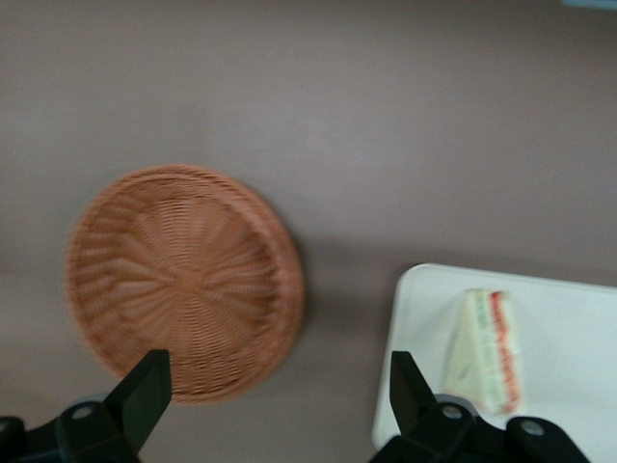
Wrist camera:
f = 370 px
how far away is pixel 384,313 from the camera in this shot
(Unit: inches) It's 19.1 inches away.
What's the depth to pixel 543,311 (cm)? Its depth is about 46.8 centimeters.
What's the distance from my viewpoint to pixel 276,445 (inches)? Estimated at 20.4 inches.
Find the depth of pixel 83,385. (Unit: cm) Roughly 52.9 centimeters from the viewpoint.
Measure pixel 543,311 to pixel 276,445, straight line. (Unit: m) 0.396 meters or so.
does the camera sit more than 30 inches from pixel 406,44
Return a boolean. False
